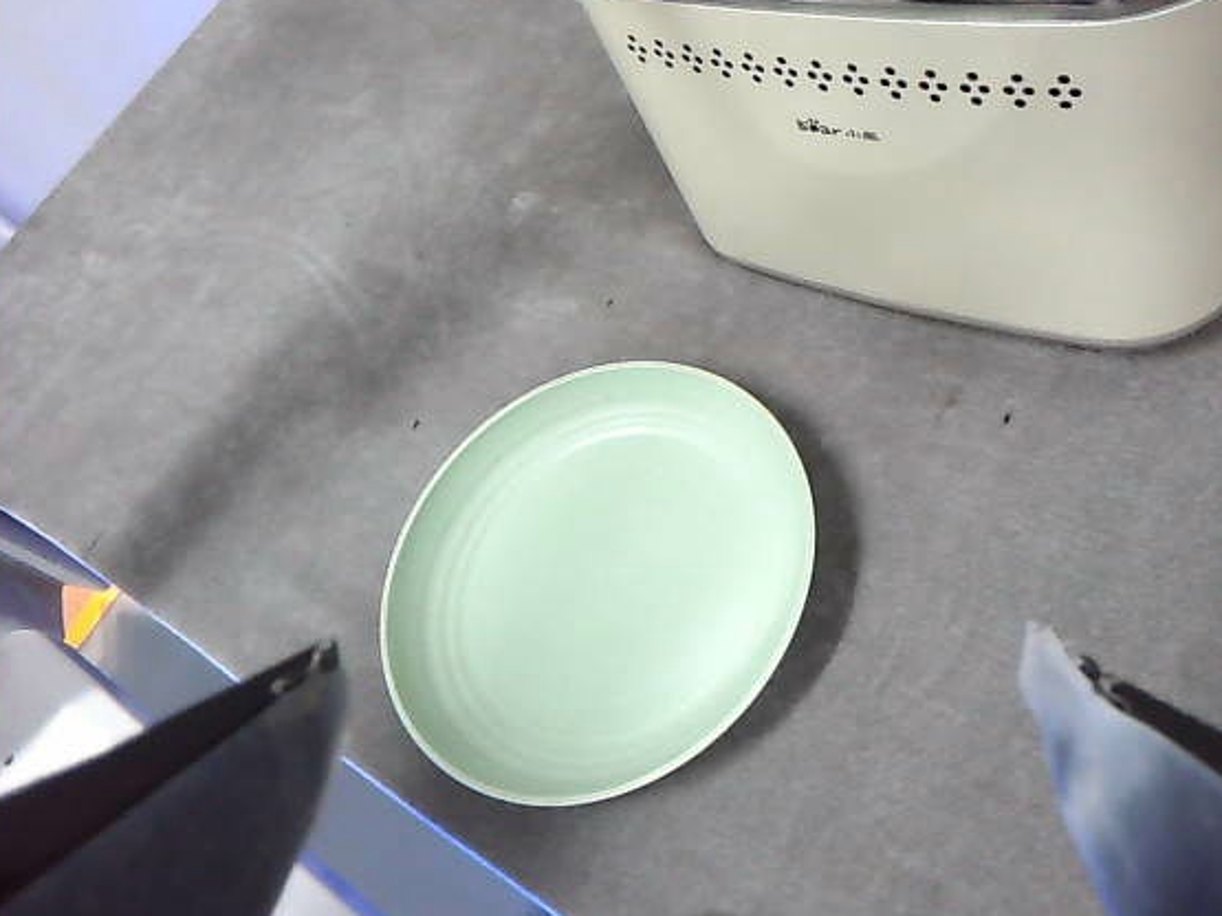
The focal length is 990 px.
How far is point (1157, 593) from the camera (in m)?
0.353
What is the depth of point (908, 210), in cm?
36.7
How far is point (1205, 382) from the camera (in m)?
0.384
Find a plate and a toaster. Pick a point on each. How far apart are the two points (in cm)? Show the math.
Plate: pixel (599, 578), depth ≈ 43.6 cm
Toaster: pixel (1044, 144), depth ≈ 30.7 cm
Gap across the image ≈ 21.0 cm
Depth gap = 43.6 − 30.7 = 12.9 cm
Straight-line distance = √(gap across the image² + depth gap²) = √(21.0² + 12.9²) = 24.6 cm
